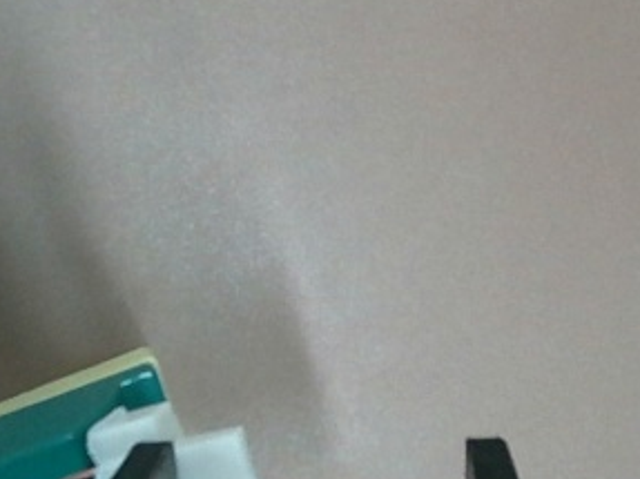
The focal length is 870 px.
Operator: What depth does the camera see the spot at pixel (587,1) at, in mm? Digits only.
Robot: 246
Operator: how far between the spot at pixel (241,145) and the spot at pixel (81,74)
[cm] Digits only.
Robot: 4.2
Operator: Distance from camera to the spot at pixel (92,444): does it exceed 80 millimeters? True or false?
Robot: True
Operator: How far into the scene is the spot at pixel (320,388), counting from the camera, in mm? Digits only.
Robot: 228
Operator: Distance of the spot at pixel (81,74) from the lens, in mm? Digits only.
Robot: 209
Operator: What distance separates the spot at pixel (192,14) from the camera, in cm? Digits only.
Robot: 21.5
